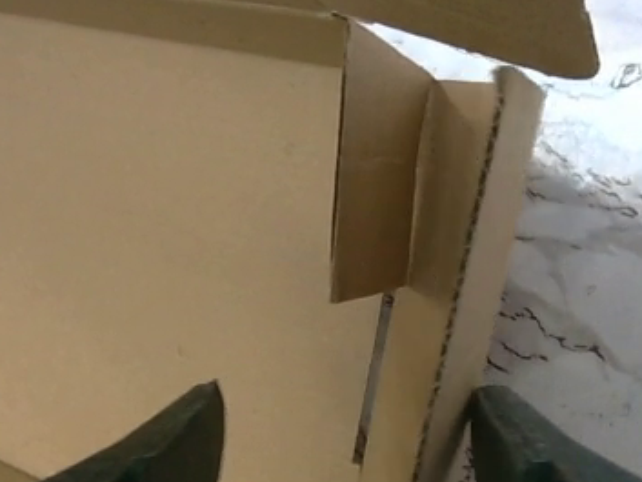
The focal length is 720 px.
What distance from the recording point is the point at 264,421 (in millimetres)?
239

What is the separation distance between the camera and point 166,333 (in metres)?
0.251

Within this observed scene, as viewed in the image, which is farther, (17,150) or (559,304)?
(17,150)

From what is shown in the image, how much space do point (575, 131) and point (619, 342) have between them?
0.065 meters

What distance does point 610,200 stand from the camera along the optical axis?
206 mm

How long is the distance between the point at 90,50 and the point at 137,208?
0.054 m

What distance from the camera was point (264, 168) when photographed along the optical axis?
0.227 metres

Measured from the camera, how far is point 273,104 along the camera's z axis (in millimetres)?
223

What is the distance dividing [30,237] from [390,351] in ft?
0.479

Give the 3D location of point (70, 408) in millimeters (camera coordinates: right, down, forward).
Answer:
(-95, 64, 275)

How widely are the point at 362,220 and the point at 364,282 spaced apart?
17 millimetres

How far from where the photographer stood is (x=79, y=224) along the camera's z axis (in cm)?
26.2

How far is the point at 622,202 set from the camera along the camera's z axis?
8.04 inches

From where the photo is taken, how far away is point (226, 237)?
0.236 metres

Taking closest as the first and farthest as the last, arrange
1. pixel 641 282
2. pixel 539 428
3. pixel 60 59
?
pixel 539 428
pixel 641 282
pixel 60 59

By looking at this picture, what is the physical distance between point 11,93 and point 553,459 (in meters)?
0.241

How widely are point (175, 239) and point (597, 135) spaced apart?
139 mm

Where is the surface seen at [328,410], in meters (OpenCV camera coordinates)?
(0.002, 0.055, 0.228)

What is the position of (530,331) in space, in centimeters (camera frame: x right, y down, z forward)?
(6.4, 2.8, 21.3)

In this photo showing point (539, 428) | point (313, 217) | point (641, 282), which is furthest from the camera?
point (313, 217)

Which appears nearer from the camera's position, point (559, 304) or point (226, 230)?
point (559, 304)

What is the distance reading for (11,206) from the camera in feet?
0.908

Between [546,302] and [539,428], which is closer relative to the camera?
[539,428]
